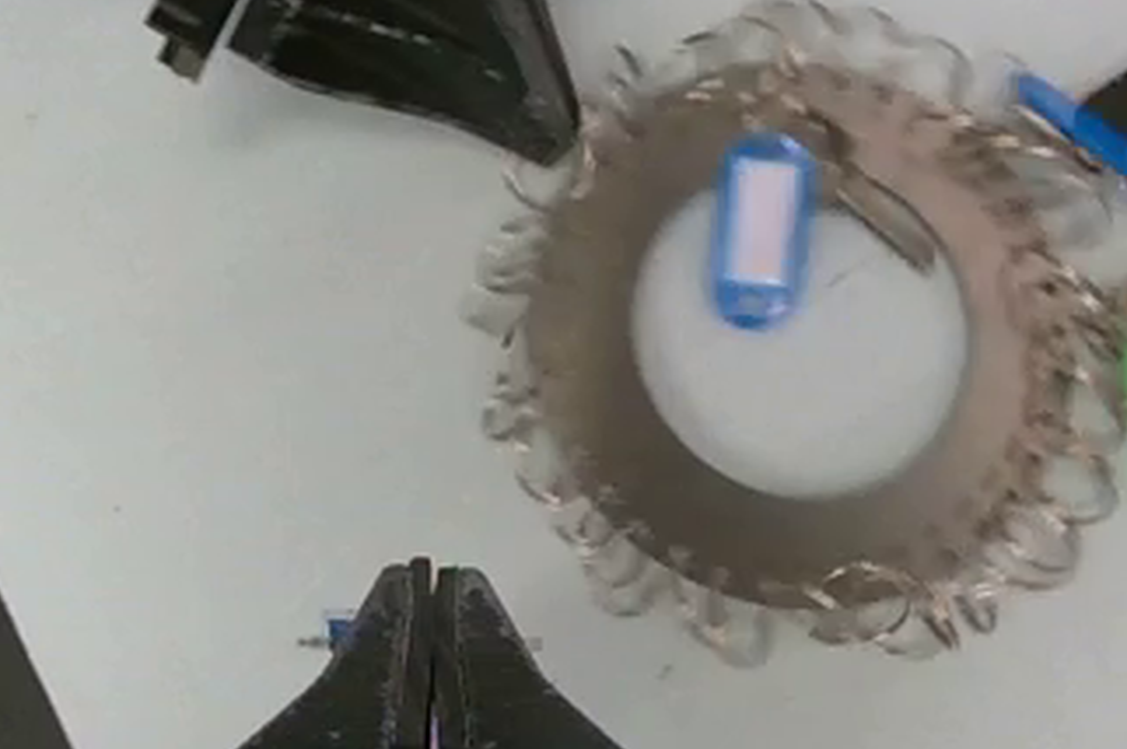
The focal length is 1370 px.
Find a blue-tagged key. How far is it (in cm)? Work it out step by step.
Location: (768, 183)
Edge pixels: (752, 330), (774, 135)
Span in pixels = √((774 - 752)² + (330 - 135)²) = 196 px
Real span ≈ 5.1 cm
Distance from the camera = focal length × real span / span in pixels = 1370 × 5.1 / 196 = 35.6 cm
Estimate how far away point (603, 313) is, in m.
0.338
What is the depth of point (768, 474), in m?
0.333
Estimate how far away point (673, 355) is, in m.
0.337
